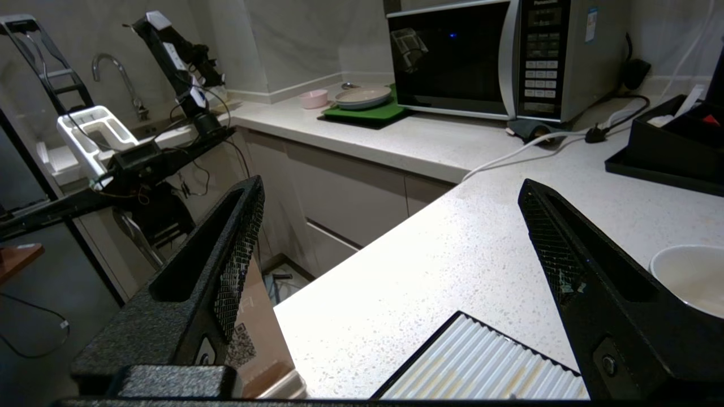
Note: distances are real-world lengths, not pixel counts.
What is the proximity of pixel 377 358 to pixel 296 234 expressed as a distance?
126.7cm

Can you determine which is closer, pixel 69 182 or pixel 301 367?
pixel 301 367

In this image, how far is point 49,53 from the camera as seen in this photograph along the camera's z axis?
3.438ft

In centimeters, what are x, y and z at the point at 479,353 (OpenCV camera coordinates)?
(6.3, 7.6, 19.7)

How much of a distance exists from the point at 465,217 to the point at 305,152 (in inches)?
30.18

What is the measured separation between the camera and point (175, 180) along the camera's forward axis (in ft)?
4.312

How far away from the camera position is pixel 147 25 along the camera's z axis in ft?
3.946

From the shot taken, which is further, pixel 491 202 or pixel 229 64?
pixel 229 64

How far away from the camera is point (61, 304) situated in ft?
4.183

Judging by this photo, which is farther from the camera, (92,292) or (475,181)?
(92,292)

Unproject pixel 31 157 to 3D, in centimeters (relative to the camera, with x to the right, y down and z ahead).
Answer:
(-103.8, -17.0, 114.3)

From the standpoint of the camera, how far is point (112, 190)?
3.291 ft

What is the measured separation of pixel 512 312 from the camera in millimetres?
411

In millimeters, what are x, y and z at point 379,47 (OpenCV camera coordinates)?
(71, -678, 1520)

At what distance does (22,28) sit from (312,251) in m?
1.142

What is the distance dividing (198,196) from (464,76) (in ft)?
3.696

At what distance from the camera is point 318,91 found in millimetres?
1421

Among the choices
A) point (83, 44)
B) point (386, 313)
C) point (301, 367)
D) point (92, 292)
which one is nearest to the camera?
point (301, 367)

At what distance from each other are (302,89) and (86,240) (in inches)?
40.44

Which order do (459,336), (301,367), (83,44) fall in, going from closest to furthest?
(459,336) → (301,367) → (83,44)

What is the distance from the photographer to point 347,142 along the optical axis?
0.998 meters

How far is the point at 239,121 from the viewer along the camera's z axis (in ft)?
4.869

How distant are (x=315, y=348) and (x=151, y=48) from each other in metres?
1.270
